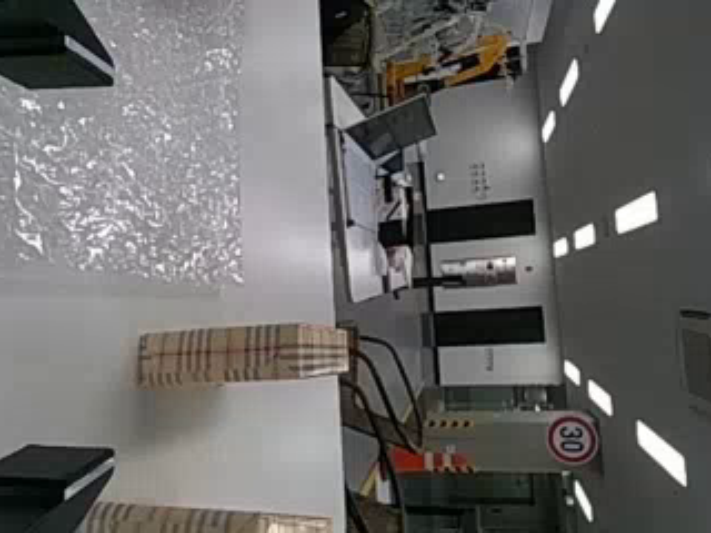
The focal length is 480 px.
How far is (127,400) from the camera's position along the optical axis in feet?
0.912

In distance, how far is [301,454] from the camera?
532 mm

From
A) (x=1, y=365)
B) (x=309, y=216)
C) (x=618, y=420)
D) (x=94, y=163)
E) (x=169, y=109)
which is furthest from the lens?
(x=618, y=420)

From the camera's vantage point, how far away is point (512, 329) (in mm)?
8475

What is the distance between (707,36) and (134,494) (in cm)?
436.3

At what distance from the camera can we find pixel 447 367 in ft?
28.597

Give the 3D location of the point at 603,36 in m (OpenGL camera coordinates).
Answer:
(2.797, 2.603, -5.432)

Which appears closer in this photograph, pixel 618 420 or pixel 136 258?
pixel 136 258

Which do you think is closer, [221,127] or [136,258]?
[136,258]

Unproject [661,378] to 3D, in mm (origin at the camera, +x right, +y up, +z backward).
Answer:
(2904, -1069, -4596)

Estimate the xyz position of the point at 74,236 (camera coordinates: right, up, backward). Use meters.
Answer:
(-0.144, 0.015, -0.245)

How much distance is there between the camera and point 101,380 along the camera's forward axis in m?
0.260

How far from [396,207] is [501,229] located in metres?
7.247

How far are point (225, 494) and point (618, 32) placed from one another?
600.3cm

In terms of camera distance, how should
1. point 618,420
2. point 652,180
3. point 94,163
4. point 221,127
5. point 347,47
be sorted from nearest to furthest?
point 94,163 → point 221,127 → point 347,47 → point 652,180 → point 618,420

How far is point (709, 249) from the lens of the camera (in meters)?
3.533

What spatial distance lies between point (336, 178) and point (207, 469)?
95.7 centimetres

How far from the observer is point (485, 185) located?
8.348 m

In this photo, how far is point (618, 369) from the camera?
19.388ft

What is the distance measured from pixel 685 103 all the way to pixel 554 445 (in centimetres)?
311.9

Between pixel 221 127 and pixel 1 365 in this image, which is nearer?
pixel 1 365

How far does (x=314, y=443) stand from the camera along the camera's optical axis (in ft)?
1.895

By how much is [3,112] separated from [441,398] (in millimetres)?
9041
